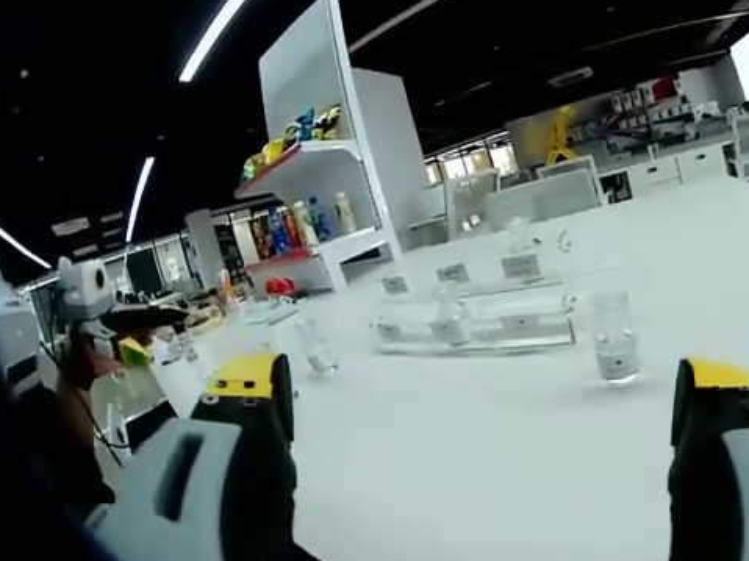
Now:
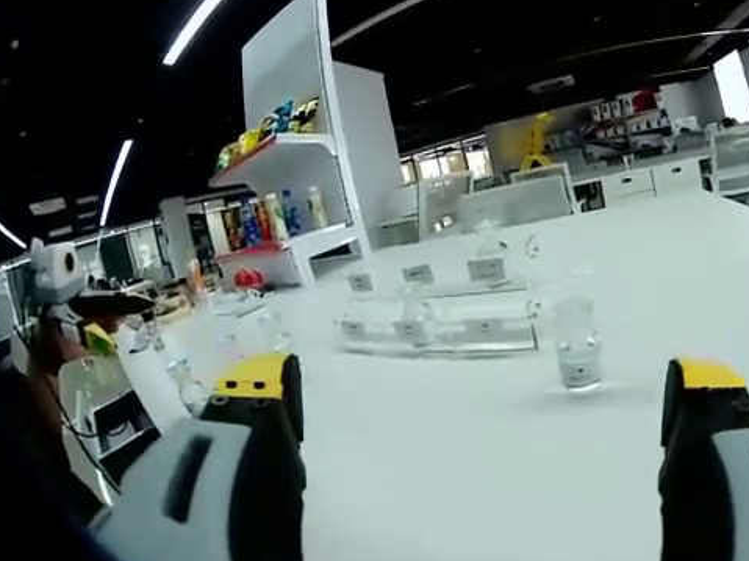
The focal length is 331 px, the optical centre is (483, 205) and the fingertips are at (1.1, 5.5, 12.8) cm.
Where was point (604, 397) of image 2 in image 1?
[642, 388]
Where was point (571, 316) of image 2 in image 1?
[608, 309]
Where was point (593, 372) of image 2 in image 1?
[630, 364]
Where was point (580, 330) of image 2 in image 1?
[618, 322]
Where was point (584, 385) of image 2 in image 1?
[622, 376]
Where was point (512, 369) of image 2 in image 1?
[549, 364]
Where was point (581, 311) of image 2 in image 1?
[618, 304]
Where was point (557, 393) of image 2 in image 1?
[595, 385]
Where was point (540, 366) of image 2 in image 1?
[577, 360]
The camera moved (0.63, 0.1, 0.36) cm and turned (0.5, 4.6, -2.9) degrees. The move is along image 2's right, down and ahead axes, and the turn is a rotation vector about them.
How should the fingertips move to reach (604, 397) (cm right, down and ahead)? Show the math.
Same point in image 1: (642, 388)
Lens distortion: too large to triangulate
Depth ≈ 25.5 cm
Right of the camera ≈ 11.3 cm
Down from the camera ≈ 18.0 cm
Offset = (right, down, depth) − fingertips = (11.3, 18.0, 25.5) − (1.1, 5.5, 12.8) = (10.2, 12.5, 12.7) cm
Would the fingertips close on that exact spot? no
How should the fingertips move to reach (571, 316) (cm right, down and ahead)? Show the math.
Same point in image 1: (608, 309)
Lens distortion: small
With the camera's turn undone = (608, 309) rotated by (-0.5, -4.6, 2.9) degrees = (573, 315)
Disparity in x = 573 − 571 = 2 px, too small to triangulate
Depth ≈ 27.6 cm
Right of the camera ≈ 7.9 cm
Down from the camera ≈ 10.0 cm
Offset = (right, down, depth) − fingertips = (7.9, 10.0, 27.6) − (1.1, 5.5, 12.8) = (6.8, 4.5, 14.8) cm
Would the fingertips close on that exact spot? no
